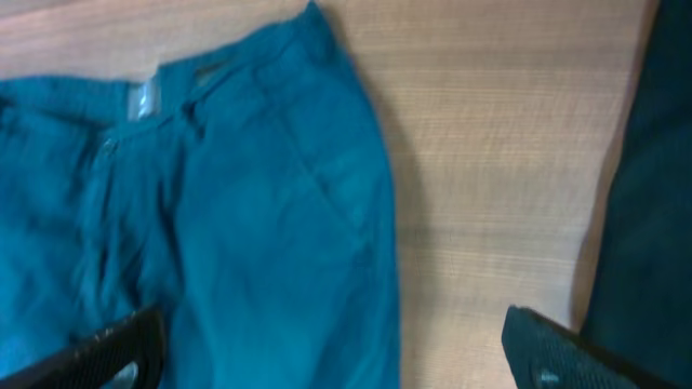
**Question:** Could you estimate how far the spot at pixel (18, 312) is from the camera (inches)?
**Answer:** Around 12.2 in.

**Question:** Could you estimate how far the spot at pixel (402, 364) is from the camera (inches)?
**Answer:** Around 9.7 in.

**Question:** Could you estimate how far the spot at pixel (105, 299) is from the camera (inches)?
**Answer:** Around 11.6 in.

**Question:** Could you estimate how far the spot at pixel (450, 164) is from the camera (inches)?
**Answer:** Around 9.6 in.

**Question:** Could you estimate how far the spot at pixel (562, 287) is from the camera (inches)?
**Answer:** Around 8.8 in.

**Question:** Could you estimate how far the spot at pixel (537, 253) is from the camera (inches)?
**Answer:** Around 9.0 in.

